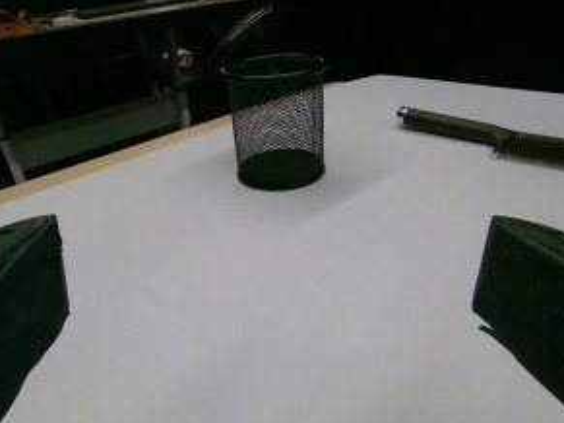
Input: Set the gripper width for the cup: how wide is it, in metres? Answer in a sentence.
Output: Measured across, the cup comes to 0.077 m.
Input: So how far away from us is the cup in this picture, in metres? Answer in a sentence.
Output: Seen from the camera, the cup lies at a depth of 0.343 m.
Input: How far do you reckon the cup seen at (276, 121) is from the comb seen at (537, 146), in metres? Answer in a sentence.
Output: distance from the cup to the comb is roughly 0.238 m
Input: Along whichever side is longest, how long is the cup, in metres? Answer in a sentence.
Output: The overall length of the cup works out to 0.118 m.
